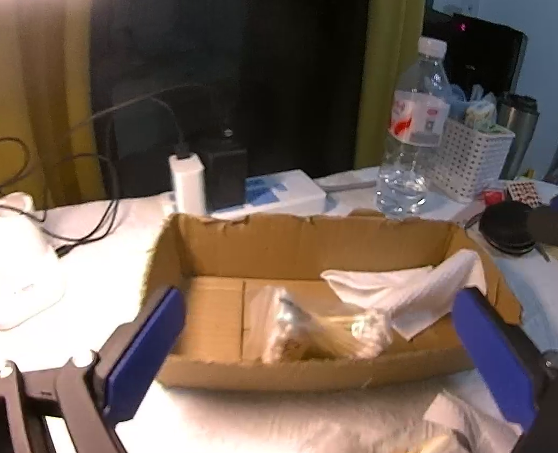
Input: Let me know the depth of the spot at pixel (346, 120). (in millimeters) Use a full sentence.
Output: Measured from the camera, the spot at pixel (346, 120) is 1003 mm away.
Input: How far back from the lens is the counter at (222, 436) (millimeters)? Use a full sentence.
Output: Seen from the camera, the counter at (222, 436) lies at a depth of 184 mm.
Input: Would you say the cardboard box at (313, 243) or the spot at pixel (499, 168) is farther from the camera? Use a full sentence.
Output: Looking at the cardboard box at (313, 243) and the spot at pixel (499, 168), the one further back is the spot at pixel (499, 168).
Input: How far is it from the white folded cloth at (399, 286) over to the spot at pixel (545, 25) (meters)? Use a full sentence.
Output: The real-world distance between the white folded cloth at (399, 286) and the spot at pixel (545, 25) is approximately 2.115 m.
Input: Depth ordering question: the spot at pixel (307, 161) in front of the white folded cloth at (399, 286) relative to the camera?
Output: No
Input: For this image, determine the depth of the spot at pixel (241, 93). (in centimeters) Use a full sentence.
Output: Seen from the camera, the spot at pixel (241, 93) lies at a depth of 81.7 cm.
